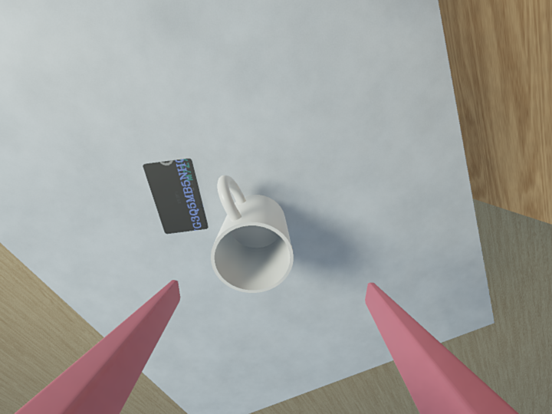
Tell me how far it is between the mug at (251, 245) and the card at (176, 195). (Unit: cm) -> 10.6 centimeters
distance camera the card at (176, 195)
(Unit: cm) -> 24.5 centimeters
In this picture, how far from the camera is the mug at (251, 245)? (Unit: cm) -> 26.7 centimeters
